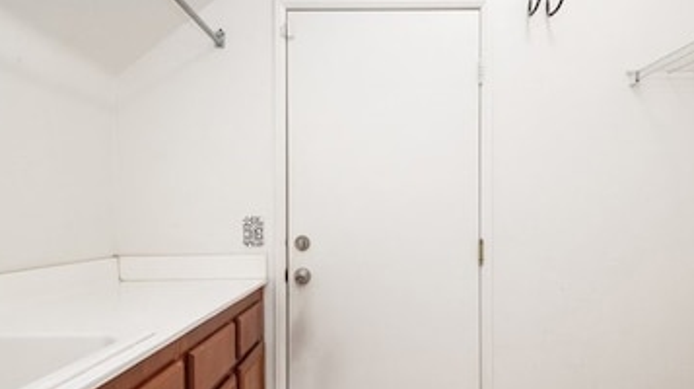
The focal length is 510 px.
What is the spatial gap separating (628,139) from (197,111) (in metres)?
1.76

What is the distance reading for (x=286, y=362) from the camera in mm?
2057

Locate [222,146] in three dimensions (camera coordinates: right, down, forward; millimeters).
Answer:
(-496, -188, 2147)

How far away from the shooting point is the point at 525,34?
2.06m

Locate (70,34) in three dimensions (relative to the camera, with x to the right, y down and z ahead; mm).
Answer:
(-915, -531, 1830)

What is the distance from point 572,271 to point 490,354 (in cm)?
47

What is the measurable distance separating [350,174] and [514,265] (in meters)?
0.76

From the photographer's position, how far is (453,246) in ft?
6.67

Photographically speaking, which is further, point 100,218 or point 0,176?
point 100,218

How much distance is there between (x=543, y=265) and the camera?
201 centimetres

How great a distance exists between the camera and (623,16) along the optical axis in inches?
80.0

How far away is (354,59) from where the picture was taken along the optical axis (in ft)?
6.93

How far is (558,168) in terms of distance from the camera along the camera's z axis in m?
2.02

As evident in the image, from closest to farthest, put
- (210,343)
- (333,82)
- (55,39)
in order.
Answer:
1. (210,343)
2. (55,39)
3. (333,82)

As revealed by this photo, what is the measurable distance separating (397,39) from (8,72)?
1323 mm

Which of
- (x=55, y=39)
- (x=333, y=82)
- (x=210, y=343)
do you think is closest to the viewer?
(x=210, y=343)

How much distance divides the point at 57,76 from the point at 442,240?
1489 millimetres

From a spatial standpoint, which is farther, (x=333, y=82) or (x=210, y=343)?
(x=333, y=82)

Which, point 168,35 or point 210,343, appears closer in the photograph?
point 210,343

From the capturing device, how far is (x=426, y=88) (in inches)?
81.9

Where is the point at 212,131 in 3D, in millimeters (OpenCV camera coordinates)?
(-535, -251, 2154)

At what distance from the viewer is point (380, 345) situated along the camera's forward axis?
6.67 feet

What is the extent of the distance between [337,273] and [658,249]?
1300 millimetres
